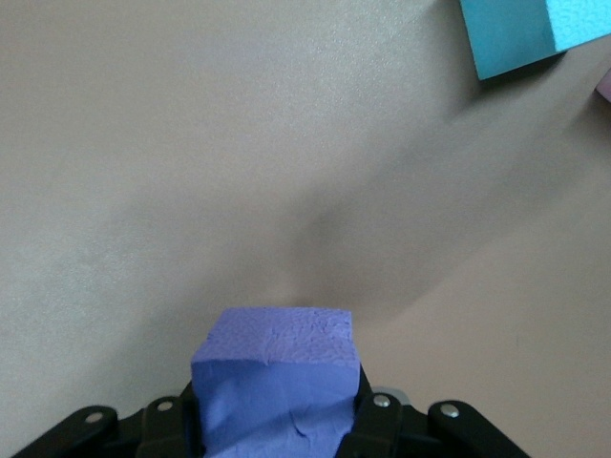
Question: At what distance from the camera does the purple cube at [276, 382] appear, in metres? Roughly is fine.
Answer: About 0.11 metres from the camera.

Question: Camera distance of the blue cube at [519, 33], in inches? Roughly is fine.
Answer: It's roughly 7 inches from the lens.

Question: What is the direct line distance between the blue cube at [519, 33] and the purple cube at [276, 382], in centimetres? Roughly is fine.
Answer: Looks like 18 centimetres.

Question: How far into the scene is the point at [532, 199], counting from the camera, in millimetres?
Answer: The depth is 235 millimetres.

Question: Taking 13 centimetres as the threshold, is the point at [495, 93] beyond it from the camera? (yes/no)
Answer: yes

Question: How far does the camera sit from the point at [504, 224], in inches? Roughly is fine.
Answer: That's 9 inches.

